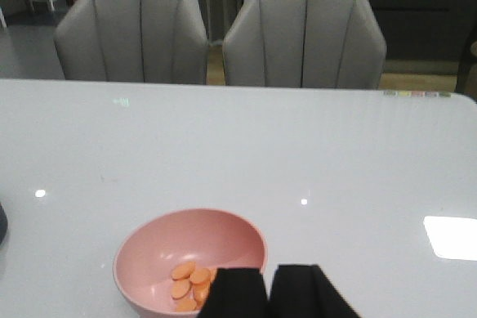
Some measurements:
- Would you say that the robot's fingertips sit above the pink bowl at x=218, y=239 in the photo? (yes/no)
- no
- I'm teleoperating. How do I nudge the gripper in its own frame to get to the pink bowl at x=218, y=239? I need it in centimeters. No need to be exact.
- left 5 cm, down 13 cm and forward 28 cm
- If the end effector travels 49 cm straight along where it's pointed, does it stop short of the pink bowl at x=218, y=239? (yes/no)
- no
